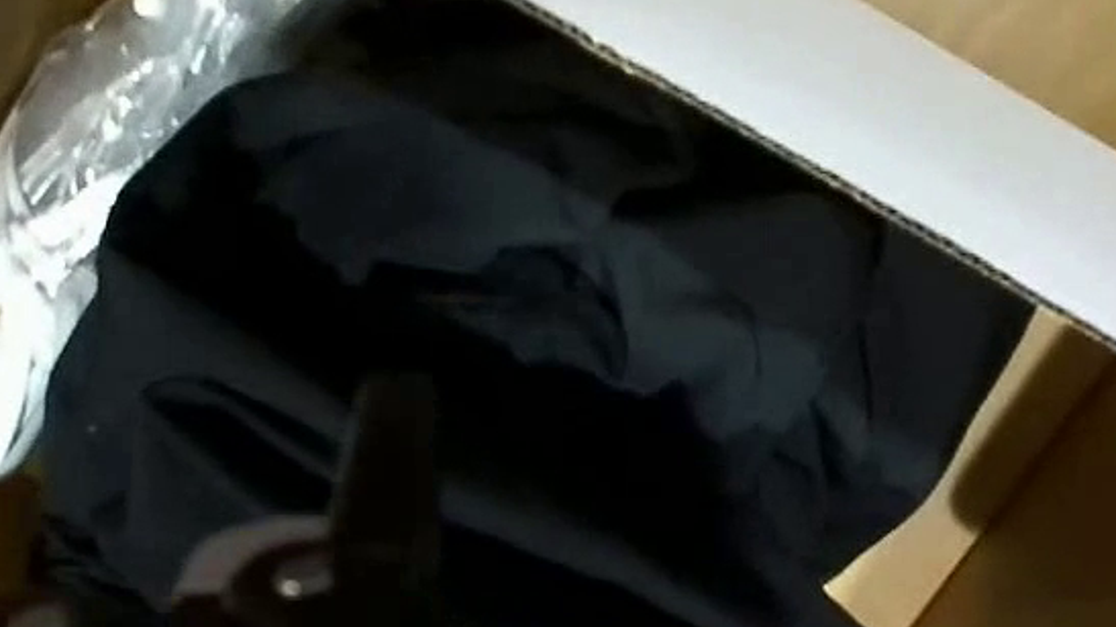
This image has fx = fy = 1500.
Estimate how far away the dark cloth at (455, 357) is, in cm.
47.6
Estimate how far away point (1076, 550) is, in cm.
46.4
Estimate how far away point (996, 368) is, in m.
0.486
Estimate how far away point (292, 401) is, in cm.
40.3
